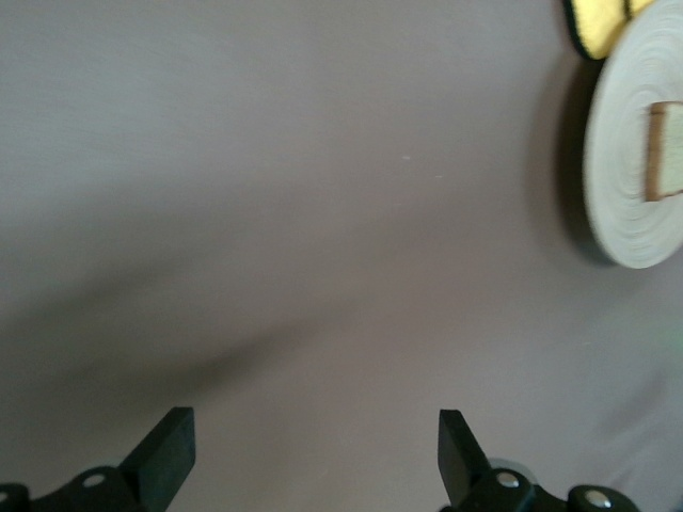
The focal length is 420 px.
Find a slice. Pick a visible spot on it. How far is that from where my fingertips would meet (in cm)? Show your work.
Where the fingertips would meet: pixel (318, 416), depth: about 16.4 cm
Slice: pixel (665, 144), depth: about 47.3 cm
Forward = object depth - fingertip depth = 47.3 - 16.4 = 30.9 cm
Right of the fingertips: about 38.0 cm
Down from the fingertips: about -19.6 cm
Distance = sqrt(forward^2 + right^2 + down^2) = sqrt(30.9^2 + 38.0^2 + (-19.6)^2) = 52.8 cm
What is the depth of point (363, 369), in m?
0.360
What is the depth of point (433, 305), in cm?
38.8
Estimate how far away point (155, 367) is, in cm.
27.4
